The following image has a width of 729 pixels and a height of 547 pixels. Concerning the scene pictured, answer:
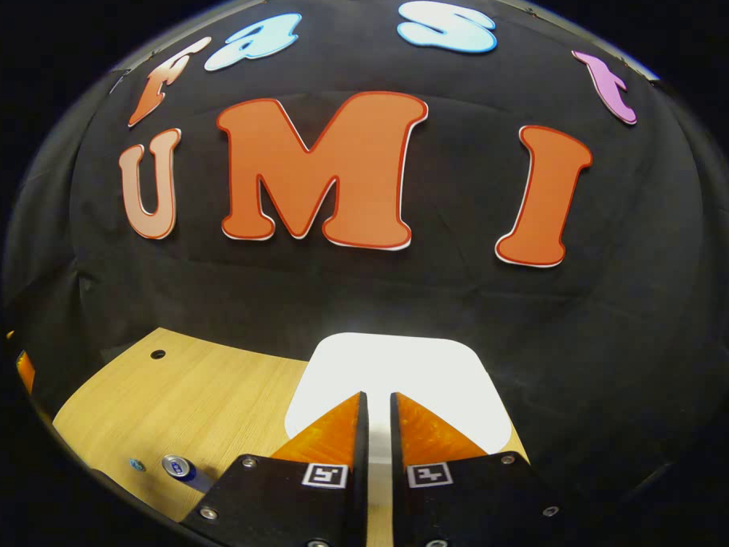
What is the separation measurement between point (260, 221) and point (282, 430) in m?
0.446

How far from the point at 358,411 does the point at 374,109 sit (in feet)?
1.400

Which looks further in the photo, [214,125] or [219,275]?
[219,275]

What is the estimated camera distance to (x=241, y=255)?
1.538 feet

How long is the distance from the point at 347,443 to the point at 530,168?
47.9 cm

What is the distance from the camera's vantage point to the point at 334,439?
9.0 centimetres

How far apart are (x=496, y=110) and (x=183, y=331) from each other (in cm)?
96.1

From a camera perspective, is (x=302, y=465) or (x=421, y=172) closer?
(x=302, y=465)

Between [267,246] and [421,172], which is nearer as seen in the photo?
[421,172]

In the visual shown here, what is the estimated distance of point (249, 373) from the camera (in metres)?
0.539

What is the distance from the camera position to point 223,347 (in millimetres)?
619

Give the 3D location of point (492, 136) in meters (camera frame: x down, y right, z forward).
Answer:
(-0.259, 0.205, 0.324)

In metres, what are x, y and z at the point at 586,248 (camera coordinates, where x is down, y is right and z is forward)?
(-0.066, 0.452, 0.374)

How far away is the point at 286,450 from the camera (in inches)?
3.04

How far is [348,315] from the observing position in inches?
19.76

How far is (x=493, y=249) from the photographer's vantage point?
1.342ft

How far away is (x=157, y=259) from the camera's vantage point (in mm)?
500
